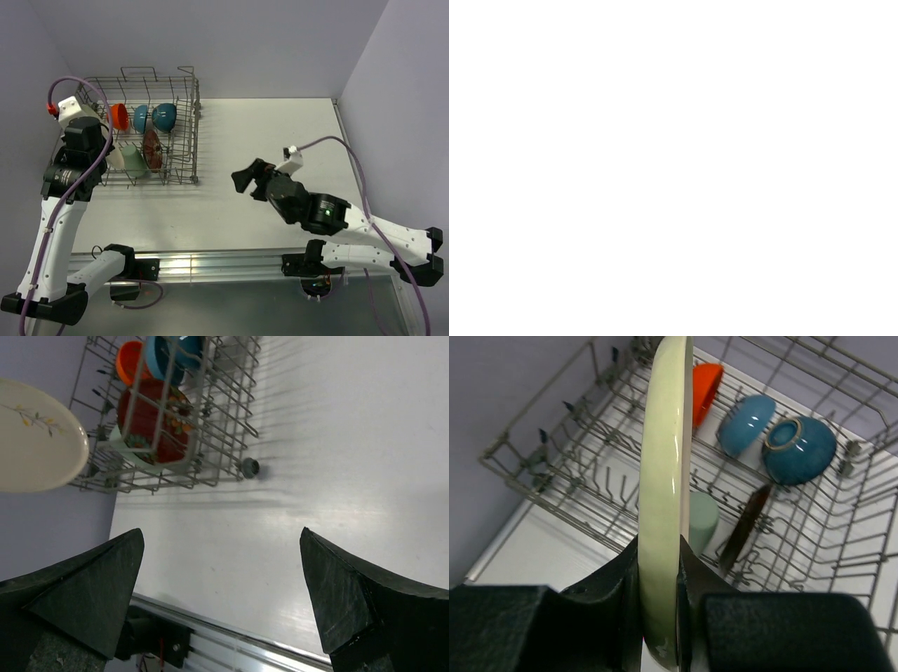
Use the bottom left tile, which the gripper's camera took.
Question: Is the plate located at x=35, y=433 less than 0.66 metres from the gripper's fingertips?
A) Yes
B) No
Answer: A) Yes

